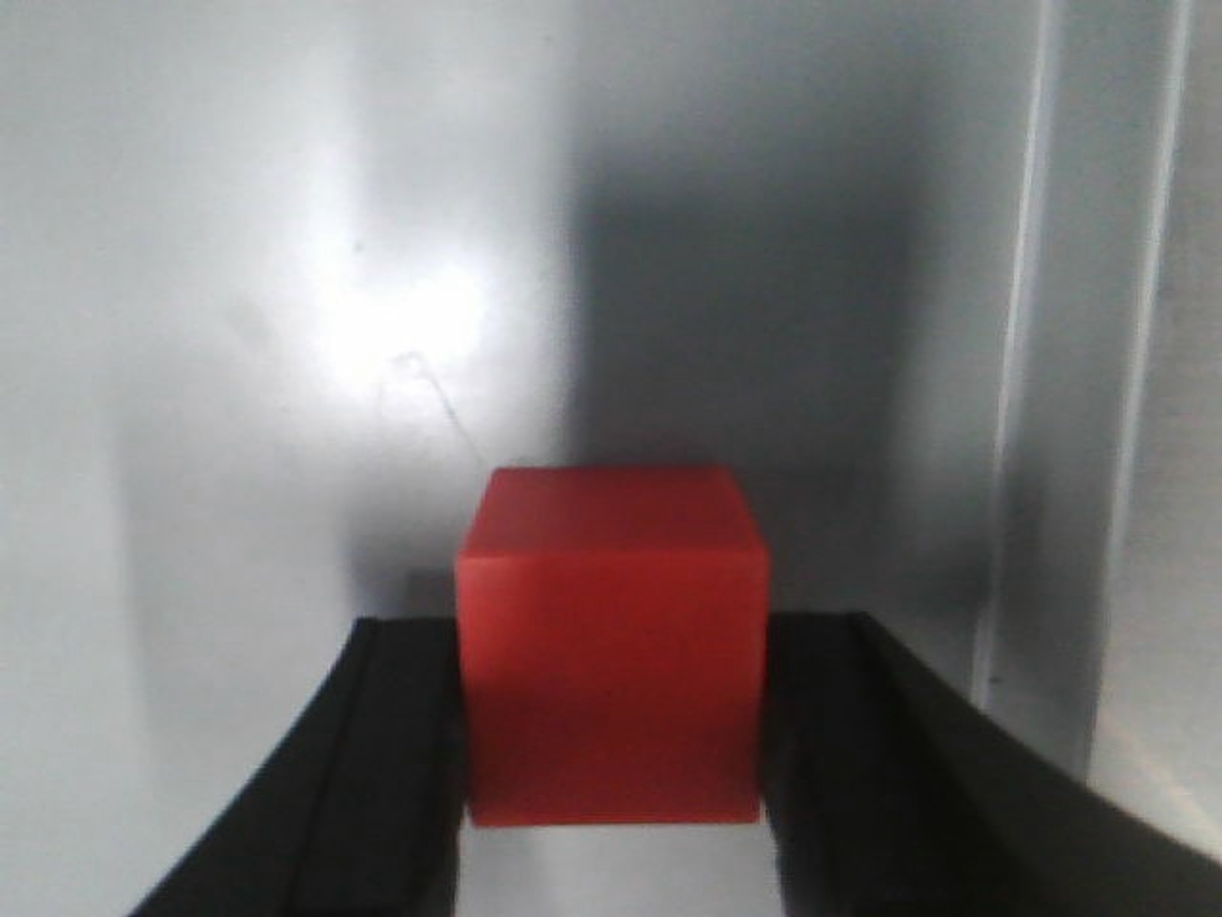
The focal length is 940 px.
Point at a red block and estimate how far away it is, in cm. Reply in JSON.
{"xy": [613, 583], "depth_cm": 10.7}
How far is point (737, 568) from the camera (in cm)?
10.7
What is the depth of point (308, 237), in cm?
13.2
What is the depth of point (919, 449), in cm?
14.0
